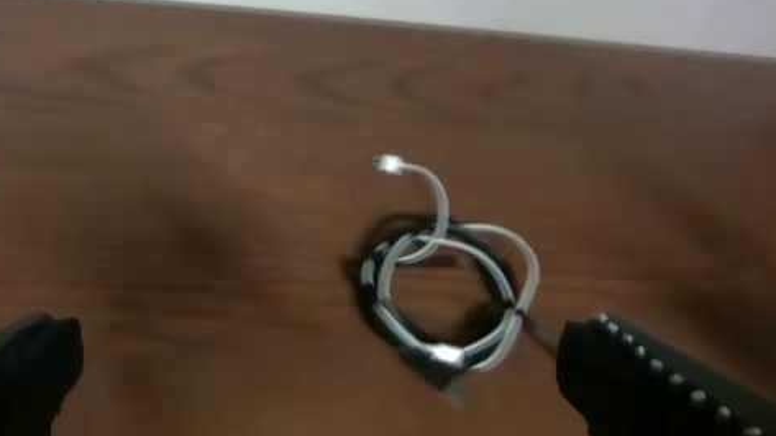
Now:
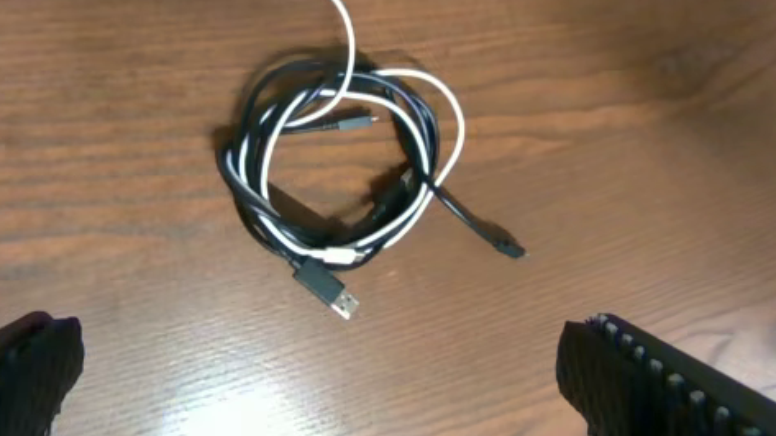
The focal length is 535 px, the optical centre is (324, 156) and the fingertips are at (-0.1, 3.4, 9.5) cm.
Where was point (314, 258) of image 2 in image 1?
[428, 351]
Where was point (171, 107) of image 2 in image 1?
[312, 240]
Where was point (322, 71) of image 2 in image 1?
[422, 224]
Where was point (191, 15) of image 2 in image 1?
[324, 187]
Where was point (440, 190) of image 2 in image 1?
[523, 315]
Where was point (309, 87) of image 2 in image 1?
[413, 232]
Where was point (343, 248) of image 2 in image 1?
[451, 347]
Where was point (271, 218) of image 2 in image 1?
[395, 317]
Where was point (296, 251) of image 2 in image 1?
[413, 344]
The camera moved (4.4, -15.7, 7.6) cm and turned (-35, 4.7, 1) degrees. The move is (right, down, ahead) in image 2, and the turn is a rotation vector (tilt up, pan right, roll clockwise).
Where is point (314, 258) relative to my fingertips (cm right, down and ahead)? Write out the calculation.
Same point in image 1: (428, 351)
Lens distortion: small
With the camera's turn undone = (428, 351) rotated by (35, -4.7, -1) degrees = (380, 11)
Disparity in y = 11 - 258 = -247 px
Pixels from centre = 11 - 156 = -145 px
Depth = (focal length * move down - pixels from centre * move ahead) / disparity = (535 * (-15.7) - (-145) * 7.6) / (-247) = (-8399.5 - (-1102)) / (-247) = -7297.5 / (-247) = 29.5 cm
Right of the camera = (x - centre x) * depth / focal length = (314 - 324) * 29.5 / 535 = -0.6 cm
Down from the camera = (y - centre y) * depth / focal length = (258 - 156) * 29.5 / 535 = 5.6 cm
From the fingertips = (right, down, depth) - fingertips = (-0.6, 5.6, 29.5) - (-0.1, 3.4, 9.5) = (-0.5, 2.2, 20.0) cm
Would the fingertips close on that exact spot? no
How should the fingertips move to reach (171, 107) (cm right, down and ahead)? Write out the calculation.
Same point in image 1: (312, 240)
Lens distortion: small
With the camera's turn undone = (312, 240) rotated by (35, -4.7, -1) degrees = (261, -106)
Disparity in y = -106 - 107 = -213 px
Pixels from centre = -106 - 156 = -262 px
Depth = (focal length * move down - pixels from centre * move ahead) / disparity = (535 * (-15.7) - (-262) * 7.6) / (-213) = (-8399.5 - (-1991.2)) / (-213) = -6408.3 / (-213) = 30.1 cm
Right of the camera = (x - centre x) * depth / focal length = (171 - 324) * 30.1 / 535 = -8.6 cm
Down from the camera = (y - centre y) * depth / focal length = (107 - 156) * 30.1 / 535 = -2.8 cm
From the fingertips = (right, down, depth) - fingertips = (-8.6, -2.8, 30.1) - (-0.1, 3.4, 9.5) = (-8.5, -6.2, 20.6) cm
Would the fingertips close on that exact spot? no
